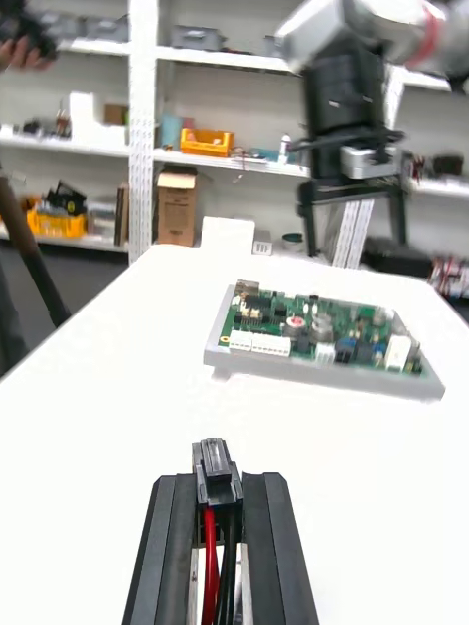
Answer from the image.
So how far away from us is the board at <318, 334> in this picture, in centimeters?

The z-distance from the camera to the board at <318, 334> is 35.6 centimeters.

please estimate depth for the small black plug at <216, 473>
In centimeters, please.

The camera is separated from the small black plug at <216, 473> by 10.2 centimeters.

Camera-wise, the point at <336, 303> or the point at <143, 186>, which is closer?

Of the point at <336, 303> and the point at <143, 186>, nearest the camera position is the point at <336, 303>.

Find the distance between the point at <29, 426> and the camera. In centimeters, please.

The z-distance from the camera to the point at <29, 426> is 43.2 centimeters.

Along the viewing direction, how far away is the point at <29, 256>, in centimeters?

The distance between the lens and the point at <29, 256> is 88.5 centimeters.

